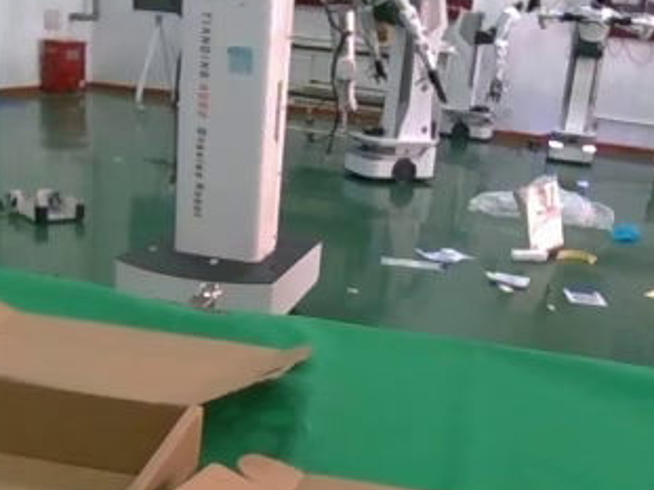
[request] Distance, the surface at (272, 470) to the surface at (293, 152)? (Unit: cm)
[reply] Roughly 568 cm
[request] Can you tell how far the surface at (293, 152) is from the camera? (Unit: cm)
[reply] Roughly 611 cm
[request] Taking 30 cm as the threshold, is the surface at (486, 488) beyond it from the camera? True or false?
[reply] True
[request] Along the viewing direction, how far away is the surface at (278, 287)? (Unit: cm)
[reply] Roughly 260 cm
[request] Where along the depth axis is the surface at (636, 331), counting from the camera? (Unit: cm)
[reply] Roughly 328 cm
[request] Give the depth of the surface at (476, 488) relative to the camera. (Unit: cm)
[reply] Roughly 51 cm
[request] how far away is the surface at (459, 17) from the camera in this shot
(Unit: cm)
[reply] Roughly 667 cm
